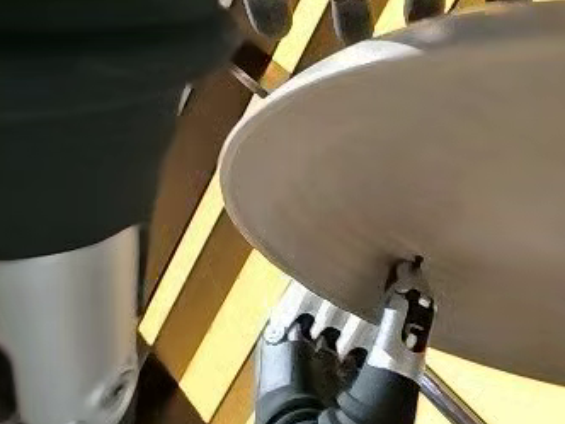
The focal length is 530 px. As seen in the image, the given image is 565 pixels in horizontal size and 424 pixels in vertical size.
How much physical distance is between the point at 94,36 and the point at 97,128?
1.0 centimetres

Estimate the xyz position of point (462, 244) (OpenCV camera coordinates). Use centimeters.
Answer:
(6.4, 1.2, 18.7)

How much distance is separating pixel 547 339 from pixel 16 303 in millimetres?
205

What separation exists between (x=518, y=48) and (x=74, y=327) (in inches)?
3.25

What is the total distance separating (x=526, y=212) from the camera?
16.1 centimetres

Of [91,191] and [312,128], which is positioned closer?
[91,191]

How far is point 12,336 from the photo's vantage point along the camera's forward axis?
0.075 m

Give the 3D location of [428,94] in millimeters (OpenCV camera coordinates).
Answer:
(32, -26, 112)

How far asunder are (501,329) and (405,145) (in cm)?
12.2

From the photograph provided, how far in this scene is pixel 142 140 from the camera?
0.066 m

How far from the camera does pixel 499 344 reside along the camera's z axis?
228 mm

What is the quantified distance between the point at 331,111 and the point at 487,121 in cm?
3.8

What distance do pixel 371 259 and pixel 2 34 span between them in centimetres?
16.4

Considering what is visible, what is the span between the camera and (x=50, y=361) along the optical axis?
0.078 metres

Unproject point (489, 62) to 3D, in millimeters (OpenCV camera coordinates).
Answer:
(38, -28, 95)

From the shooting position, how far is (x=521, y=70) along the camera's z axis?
0.095 meters

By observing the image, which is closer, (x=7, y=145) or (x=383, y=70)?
(x=7, y=145)

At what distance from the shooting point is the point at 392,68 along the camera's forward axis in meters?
0.105

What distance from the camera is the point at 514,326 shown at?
0.216 m

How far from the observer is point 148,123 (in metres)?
0.065
